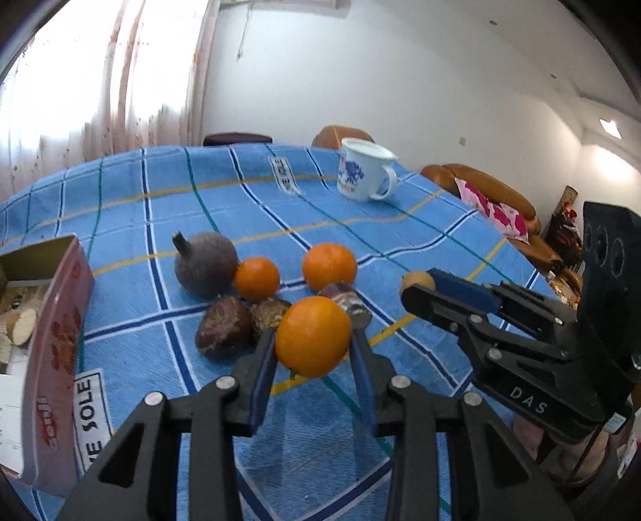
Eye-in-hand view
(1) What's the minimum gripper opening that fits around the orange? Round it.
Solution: 3 cm
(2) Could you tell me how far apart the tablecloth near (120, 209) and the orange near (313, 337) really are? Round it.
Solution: 33 cm
